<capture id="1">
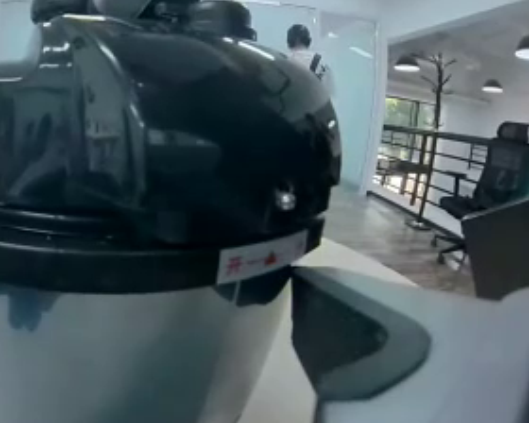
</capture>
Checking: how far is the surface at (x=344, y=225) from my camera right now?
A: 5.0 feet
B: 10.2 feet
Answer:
B
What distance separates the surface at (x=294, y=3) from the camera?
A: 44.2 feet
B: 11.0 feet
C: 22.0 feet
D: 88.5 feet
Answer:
B
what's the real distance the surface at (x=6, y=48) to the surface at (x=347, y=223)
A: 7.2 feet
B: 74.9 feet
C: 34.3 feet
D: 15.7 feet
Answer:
D
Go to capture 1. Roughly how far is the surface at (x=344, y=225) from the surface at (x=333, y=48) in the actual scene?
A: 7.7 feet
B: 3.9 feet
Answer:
A
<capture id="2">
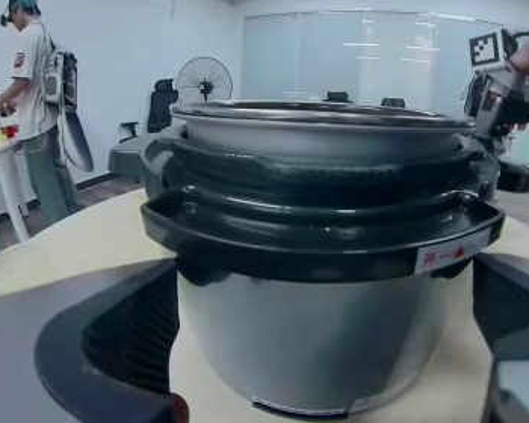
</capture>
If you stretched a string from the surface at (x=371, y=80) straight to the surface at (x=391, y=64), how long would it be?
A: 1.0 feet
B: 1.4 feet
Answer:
B
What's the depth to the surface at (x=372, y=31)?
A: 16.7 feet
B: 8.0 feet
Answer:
B
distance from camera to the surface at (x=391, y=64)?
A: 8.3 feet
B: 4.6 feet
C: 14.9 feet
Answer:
A
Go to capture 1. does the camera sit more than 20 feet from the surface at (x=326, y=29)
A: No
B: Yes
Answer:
A
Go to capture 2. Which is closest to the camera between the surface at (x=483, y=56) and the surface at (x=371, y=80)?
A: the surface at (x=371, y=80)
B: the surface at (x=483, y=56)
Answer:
B
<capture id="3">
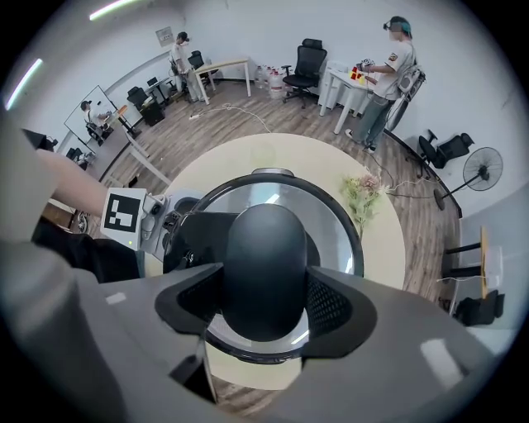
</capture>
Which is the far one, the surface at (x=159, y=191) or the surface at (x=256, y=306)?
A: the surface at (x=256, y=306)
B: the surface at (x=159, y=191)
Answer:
B
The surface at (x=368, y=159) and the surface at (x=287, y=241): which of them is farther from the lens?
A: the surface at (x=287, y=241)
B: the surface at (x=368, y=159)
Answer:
B
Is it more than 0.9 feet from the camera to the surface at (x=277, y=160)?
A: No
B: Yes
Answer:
B
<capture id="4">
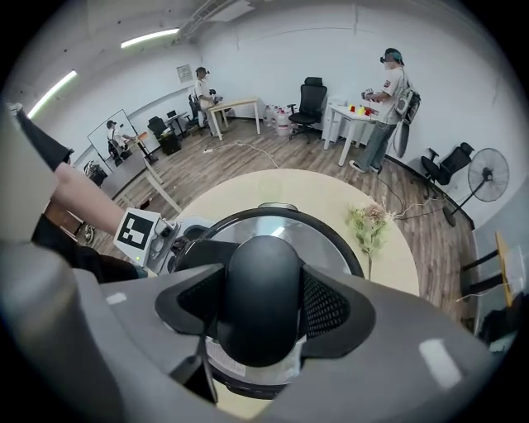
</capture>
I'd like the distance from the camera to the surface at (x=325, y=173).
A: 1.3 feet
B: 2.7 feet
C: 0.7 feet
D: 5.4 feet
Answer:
D
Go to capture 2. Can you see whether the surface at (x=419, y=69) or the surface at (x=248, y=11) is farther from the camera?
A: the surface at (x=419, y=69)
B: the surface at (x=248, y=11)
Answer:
B
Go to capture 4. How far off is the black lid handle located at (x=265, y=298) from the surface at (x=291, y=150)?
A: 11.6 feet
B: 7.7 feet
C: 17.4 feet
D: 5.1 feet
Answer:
B
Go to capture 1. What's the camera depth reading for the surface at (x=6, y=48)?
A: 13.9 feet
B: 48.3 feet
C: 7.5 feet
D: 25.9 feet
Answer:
C
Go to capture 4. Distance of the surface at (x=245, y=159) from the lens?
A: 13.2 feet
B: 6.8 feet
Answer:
B
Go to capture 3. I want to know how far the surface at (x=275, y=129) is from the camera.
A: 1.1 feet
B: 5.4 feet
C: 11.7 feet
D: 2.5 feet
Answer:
B
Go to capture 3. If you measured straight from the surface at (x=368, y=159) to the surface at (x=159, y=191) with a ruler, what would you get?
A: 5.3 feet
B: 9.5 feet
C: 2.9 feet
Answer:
B
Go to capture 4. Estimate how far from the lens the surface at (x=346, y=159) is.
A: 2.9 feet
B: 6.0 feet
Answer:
B
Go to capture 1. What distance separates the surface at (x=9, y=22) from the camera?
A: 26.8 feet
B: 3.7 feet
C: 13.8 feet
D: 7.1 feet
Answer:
D
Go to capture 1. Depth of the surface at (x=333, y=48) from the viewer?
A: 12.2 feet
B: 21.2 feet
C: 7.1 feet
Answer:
A
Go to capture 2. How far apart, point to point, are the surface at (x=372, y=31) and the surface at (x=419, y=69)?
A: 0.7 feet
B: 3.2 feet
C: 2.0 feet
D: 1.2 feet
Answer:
B
